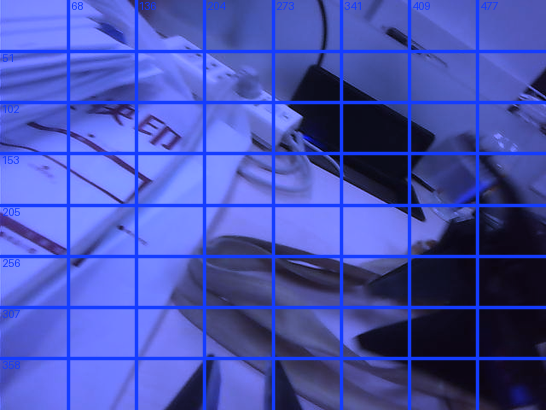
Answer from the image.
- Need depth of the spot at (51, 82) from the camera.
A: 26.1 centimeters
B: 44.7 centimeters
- A: 26.1 centimeters
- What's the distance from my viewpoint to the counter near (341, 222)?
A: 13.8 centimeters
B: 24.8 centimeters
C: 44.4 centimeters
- C: 44.4 centimeters
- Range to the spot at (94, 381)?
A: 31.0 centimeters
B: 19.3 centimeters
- B: 19.3 centimeters
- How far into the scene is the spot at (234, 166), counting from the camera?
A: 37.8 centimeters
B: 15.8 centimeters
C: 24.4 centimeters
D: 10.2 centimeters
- A: 37.8 centimeters
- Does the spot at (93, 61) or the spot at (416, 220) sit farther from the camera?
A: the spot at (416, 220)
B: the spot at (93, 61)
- A: the spot at (416, 220)
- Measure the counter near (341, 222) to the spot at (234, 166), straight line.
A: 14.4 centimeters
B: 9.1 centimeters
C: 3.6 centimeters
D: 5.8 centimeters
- A: 14.4 centimeters
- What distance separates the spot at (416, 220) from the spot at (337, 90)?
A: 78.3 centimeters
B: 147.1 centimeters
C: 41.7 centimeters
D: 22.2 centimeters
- D: 22.2 centimeters
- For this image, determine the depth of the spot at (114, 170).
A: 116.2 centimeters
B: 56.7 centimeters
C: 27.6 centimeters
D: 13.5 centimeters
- C: 27.6 centimeters
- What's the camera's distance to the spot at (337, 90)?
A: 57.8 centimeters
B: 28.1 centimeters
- A: 57.8 centimeters
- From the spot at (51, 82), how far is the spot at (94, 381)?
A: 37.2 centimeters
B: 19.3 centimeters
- B: 19.3 centimeters
